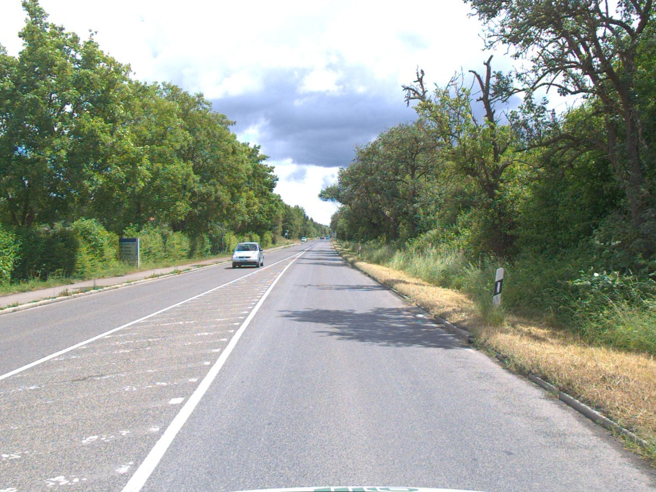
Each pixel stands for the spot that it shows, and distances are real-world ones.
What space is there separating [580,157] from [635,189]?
361cm

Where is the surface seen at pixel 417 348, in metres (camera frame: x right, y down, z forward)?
(1.33, 1.45, 9.87)

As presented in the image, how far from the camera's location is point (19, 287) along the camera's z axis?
71.5 feet

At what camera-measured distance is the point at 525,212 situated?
66.0ft

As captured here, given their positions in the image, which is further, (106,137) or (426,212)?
(426,212)

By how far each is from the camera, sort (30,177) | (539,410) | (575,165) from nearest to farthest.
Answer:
(539,410) → (575,165) → (30,177)

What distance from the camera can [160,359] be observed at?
860 cm

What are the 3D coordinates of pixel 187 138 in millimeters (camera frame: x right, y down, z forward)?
(-9637, -7044, 45492)

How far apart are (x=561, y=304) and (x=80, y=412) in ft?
32.4

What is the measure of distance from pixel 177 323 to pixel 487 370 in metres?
6.34

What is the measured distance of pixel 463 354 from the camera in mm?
9416

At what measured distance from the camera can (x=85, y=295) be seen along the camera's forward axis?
68.0 ft

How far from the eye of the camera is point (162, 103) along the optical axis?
46.0 meters

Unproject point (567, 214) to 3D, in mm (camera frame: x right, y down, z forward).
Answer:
(5845, -738, 16142)

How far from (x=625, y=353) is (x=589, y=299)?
3.79m

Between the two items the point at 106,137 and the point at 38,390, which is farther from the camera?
the point at 106,137

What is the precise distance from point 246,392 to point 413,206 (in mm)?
38046

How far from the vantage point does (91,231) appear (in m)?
32.0

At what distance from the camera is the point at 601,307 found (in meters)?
10.9

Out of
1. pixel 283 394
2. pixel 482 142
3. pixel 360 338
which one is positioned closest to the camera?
pixel 283 394

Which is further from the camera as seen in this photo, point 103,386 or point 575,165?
point 575,165

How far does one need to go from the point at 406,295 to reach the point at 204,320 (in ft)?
24.0

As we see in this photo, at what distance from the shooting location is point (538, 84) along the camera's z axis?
13.8 meters
